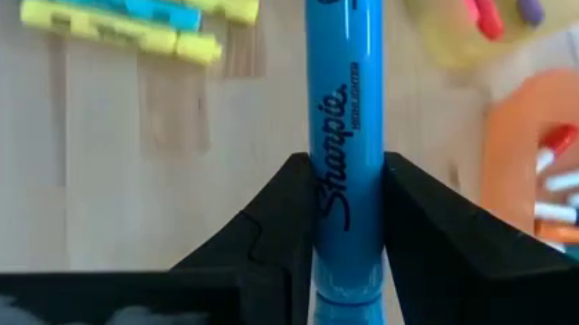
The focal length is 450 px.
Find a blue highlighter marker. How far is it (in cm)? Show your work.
Location: (342, 35)
Edges: (308, 111), (384, 109)
Size in the image = sqrt((384 - 308)^2 + (111 - 109)^2) = 76 px
True size: about 1.6 cm
Distance = focal length * true size / size in the image = 450 * 1.6 / 76 = 9.5 cm
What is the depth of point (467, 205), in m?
0.077
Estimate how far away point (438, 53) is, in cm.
34.5
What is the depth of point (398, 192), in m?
0.088
